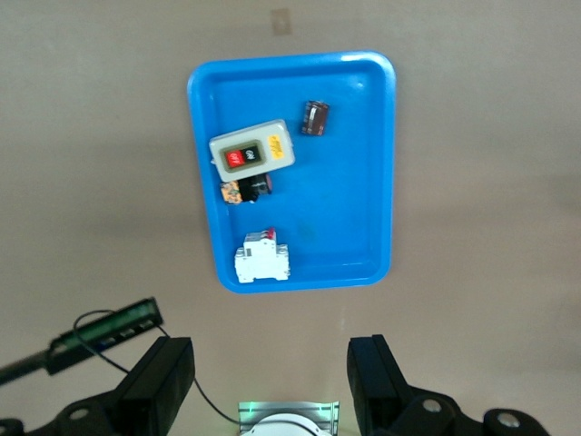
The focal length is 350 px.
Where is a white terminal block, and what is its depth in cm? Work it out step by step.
Location: (264, 262)
Edges: (234, 257), (288, 253)
Size in pixels = sqrt((288 - 234)^2 + (257 - 253)^2) = 54 px
True size ≈ 7.9 cm
Depth = focal length * true size / size in pixels = 350 * 7.9 / 54 = 51.2 cm
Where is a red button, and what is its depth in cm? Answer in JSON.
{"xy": [235, 158], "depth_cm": 44.8}
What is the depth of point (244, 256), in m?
0.52
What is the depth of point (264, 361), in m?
0.63
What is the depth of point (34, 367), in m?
0.40
